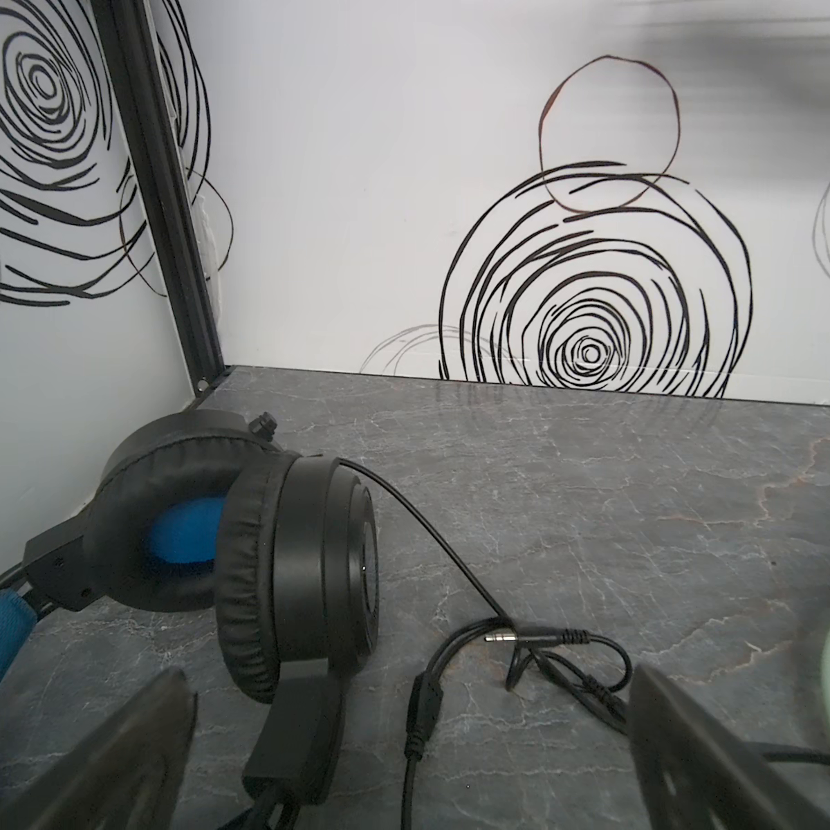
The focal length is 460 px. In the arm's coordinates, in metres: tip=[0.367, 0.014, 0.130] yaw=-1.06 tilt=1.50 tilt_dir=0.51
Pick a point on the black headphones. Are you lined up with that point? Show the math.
Black headphones: pixel (225, 523)
Spot straight below the gripper: below the image
Gap right in the image ~ -0.070 m
Gap up in the image ~ 0.082 m
Image right, in the arm's axes = (cos(yaw), sin(yaw)) = (cos(-1.06), sin(-1.06)) = (0.489, -0.872)
Image up, in the arm's axes = (-sin(yaw), cos(yaw)) = (0.872, 0.489)
Move = gap right * image right + gap up * image up = -0.070 * (0.489, -0.872) + 0.082 * (0.872, 0.489) = (0.037, 0.101) m
Goal = tip + move = (0.367, 0.014) + (0.037, 0.101) = (0.404, 0.115) m
Distance to move = sqrt(0.037**2 + 0.101**2) = 0.108 m
Lined up (within 0.02 m)? 0.108 >= 0.02, so no
